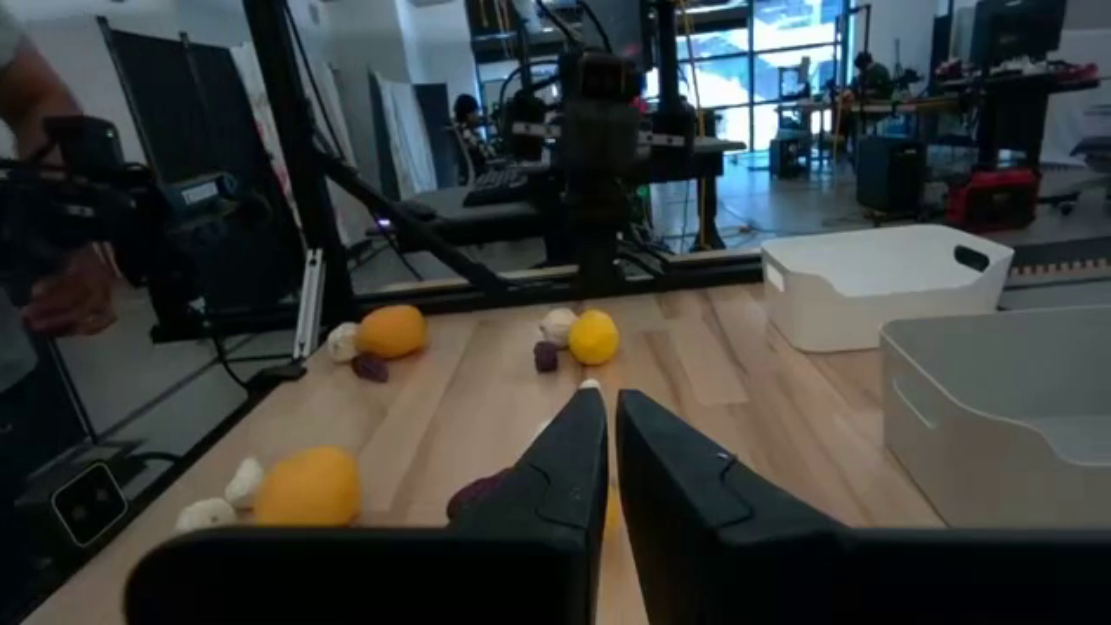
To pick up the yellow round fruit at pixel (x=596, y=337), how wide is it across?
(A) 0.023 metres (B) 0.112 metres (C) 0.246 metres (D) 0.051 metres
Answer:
(D) 0.051 metres
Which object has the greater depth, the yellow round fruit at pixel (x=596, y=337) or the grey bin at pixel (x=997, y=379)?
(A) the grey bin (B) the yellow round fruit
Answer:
(B) the yellow round fruit
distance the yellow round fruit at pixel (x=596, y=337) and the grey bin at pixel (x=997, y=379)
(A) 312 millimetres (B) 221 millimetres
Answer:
(A) 312 millimetres
